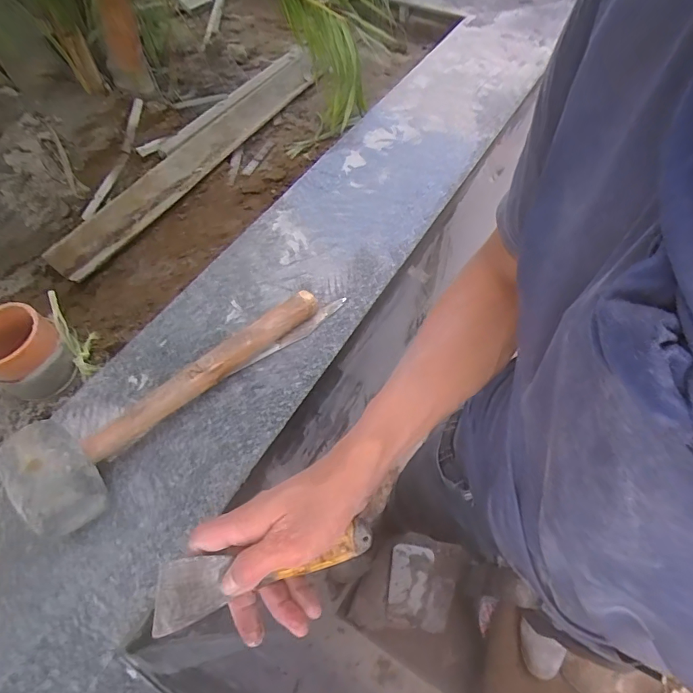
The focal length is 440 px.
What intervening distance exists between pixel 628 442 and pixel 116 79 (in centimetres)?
96.9

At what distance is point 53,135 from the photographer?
2.442 feet

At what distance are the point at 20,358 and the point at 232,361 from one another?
0.777 ft

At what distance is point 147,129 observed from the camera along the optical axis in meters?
0.79

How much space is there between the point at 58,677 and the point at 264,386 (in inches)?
11.23

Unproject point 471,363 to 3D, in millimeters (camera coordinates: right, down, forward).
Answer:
(108, 15, 379)

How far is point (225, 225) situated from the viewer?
761 millimetres

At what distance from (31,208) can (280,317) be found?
56.3 cm

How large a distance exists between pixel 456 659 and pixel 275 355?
4.203 ft

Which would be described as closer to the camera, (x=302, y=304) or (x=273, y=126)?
(x=302, y=304)

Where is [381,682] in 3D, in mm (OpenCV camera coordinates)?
(88, 862, 1123)

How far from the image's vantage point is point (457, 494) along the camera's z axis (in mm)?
561

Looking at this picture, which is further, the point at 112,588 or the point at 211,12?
the point at 211,12

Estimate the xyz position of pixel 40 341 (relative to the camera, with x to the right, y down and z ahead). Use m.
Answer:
(-0.338, -0.005, 0.484)

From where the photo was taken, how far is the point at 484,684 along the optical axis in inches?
48.16

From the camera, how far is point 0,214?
0.75 meters

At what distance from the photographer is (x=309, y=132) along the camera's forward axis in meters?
0.89

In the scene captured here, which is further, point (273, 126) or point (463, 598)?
point (463, 598)

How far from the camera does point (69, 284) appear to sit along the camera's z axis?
0.69 meters

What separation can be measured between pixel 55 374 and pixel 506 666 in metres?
1.36

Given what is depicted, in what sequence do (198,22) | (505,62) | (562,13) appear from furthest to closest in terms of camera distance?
1. (198,22)
2. (562,13)
3. (505,62)

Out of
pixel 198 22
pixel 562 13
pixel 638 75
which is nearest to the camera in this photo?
pixel 638 75

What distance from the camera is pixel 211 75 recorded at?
0.90 meters
